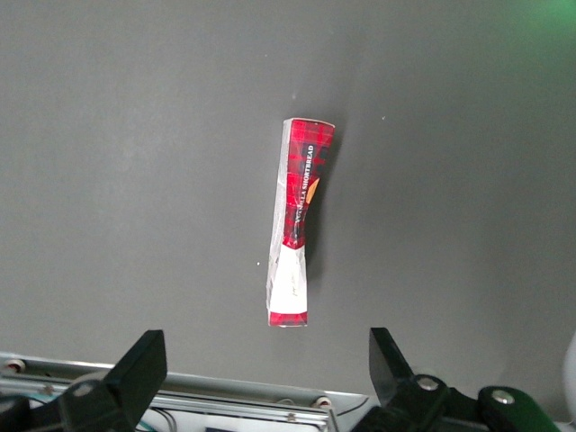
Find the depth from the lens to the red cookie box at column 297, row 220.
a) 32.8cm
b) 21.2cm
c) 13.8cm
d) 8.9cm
a
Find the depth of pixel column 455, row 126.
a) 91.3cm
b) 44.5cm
b
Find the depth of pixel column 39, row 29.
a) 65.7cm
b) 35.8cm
b
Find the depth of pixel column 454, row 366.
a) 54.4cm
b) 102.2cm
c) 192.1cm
a
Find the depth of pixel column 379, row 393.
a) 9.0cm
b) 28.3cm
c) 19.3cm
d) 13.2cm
d
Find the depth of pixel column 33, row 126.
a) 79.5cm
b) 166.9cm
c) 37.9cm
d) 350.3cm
c
